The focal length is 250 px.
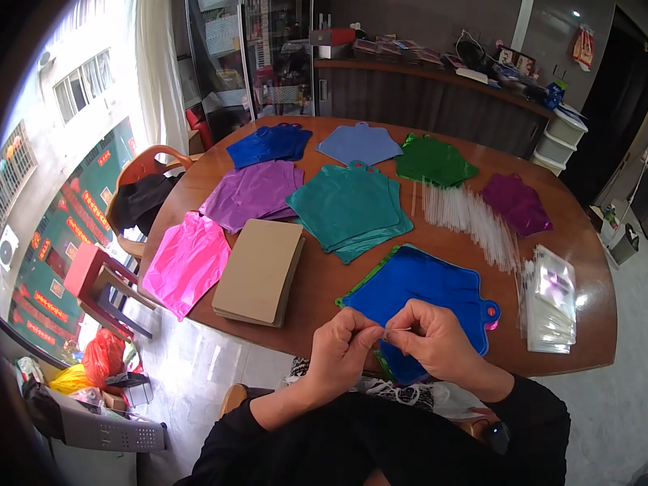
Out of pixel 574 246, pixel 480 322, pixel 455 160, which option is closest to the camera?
pixel 480 322

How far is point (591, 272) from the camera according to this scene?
0.374 metres

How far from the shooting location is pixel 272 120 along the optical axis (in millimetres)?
815

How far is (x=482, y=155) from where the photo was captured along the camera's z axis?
2.073ft

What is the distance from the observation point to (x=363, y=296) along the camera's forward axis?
0.399 meters

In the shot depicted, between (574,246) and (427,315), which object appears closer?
(427,315)

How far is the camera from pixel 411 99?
3.807 feet

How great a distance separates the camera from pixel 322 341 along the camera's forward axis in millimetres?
243

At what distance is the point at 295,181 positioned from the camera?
1.913 feet

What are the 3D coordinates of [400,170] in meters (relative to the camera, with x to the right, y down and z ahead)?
(0.191, -0.186, 0.592)

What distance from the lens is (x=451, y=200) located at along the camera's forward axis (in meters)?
0.505

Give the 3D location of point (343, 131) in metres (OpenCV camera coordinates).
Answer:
(0.052, -0.351, 0.723)

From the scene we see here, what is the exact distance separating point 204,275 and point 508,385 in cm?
51.9

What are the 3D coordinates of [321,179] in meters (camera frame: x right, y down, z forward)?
(-0.008, -0.152, 0.581)

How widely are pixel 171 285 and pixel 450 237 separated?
0.580 metres

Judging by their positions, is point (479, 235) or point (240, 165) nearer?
point (479, 235)

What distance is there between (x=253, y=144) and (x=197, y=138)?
1.237 meters

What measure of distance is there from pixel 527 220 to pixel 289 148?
0.677 meters

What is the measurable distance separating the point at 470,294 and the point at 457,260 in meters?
0.074

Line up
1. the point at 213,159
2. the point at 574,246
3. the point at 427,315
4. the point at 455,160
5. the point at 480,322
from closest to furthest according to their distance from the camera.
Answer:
the point at 427,315, the point at 480,322, the point at 574,246, the point at 455,160, the point at 213,159

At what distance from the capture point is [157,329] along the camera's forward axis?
121.1cm

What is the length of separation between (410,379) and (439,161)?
56.4 cm

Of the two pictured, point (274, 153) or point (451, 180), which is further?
point (274, 153)
